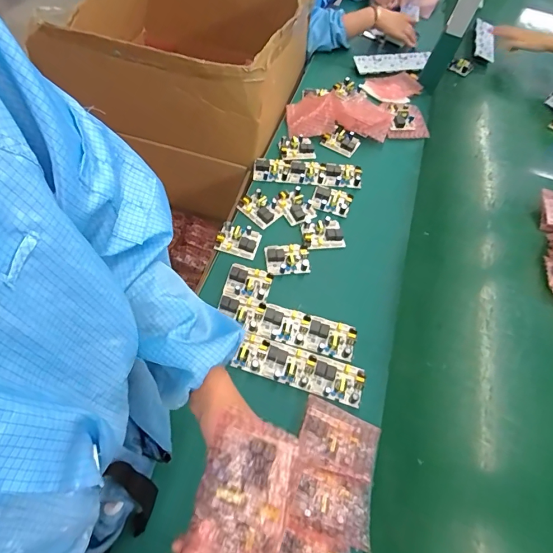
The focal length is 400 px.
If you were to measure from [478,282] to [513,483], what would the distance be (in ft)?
1.154

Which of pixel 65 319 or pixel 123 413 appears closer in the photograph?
pixel 65 319

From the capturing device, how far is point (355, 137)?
101.8cm

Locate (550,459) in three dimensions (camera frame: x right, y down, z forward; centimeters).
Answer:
(42.6, 28.3, 70.9)

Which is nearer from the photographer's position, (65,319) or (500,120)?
(65,319)

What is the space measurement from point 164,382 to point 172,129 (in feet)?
2.176

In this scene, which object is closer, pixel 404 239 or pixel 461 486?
pixel 461 486

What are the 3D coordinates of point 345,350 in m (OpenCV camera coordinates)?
(0.113, 0.123, 0.716)

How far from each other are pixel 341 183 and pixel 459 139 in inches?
17.01

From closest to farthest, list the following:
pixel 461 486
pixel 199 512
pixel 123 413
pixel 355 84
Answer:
pixel 199 512, pixel 123 413, pixel 461 486, pixel 355 84

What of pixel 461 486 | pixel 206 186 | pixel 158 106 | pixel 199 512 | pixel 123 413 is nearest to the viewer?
pixel 199 512

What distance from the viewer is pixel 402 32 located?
1245 millimetres

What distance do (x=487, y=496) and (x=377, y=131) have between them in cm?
77.4

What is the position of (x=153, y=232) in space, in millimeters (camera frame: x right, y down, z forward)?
(-126, -45, 400)

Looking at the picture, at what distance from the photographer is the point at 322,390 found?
2.216 ft

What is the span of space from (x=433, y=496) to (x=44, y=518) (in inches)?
22.06

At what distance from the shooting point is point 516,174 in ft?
4.319

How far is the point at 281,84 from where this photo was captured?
99.0cm

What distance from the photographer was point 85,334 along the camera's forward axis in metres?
0.306

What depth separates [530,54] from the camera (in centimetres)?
127.2

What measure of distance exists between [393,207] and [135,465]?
2.479ft

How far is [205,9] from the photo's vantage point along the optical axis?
1.191 metres

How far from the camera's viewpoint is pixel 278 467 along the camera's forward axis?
34.2 cm
